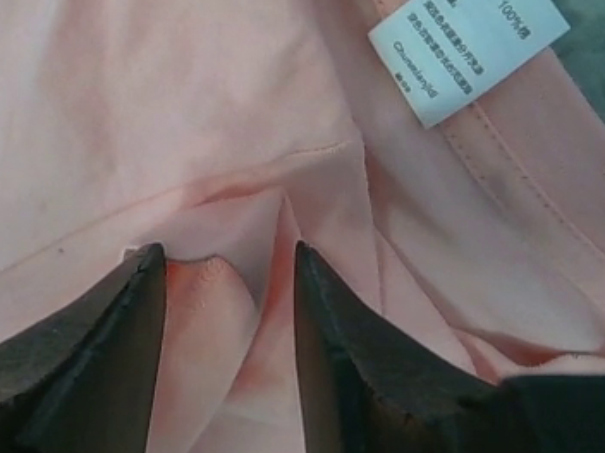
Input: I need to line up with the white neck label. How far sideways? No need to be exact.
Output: Roughly 47 mm right.
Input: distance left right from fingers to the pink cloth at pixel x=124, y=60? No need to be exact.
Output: Roughly 28 mm left for the pink cloth.
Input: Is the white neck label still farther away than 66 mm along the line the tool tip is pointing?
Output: No.
